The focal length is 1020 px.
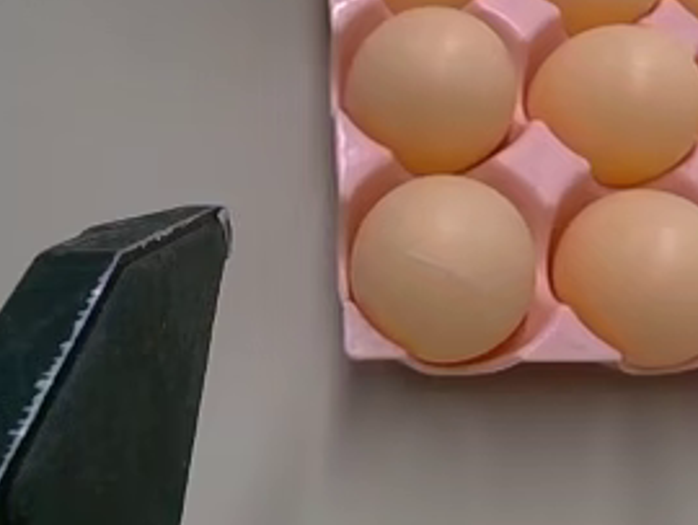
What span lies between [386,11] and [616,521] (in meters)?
0.130

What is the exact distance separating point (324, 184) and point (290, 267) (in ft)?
0.087

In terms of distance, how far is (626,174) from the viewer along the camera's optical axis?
235 mm

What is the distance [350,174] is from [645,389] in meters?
0.088

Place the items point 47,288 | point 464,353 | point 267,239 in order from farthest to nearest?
point 267,239, point 464,353, point 47,288

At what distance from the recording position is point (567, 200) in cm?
23.0

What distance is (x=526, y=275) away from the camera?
210 millimetres

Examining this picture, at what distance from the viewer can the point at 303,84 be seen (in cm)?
27.7

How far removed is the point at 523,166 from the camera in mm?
228

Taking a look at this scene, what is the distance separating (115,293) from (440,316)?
134 mm

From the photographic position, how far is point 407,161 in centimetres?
22.8

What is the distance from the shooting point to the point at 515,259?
20.8 cm

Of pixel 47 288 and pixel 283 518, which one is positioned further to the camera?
pixel 283 518

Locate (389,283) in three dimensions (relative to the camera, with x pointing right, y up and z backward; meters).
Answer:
(0.008, -0.004, -0.206)

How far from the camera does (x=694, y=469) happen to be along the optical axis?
230 mm

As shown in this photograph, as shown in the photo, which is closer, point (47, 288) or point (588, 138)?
point (47, 288)

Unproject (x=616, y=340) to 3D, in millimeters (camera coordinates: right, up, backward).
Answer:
(57, -16, -214)

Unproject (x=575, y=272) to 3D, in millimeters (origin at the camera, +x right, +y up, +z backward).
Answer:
(49, -2, -218)

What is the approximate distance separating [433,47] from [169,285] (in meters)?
0.152

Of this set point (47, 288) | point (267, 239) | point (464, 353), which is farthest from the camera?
point (267, 239)

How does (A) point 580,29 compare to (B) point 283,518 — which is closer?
(B) point 283,518

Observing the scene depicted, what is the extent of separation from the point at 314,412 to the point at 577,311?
0.061m

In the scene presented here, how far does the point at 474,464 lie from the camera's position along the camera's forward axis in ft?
0.737
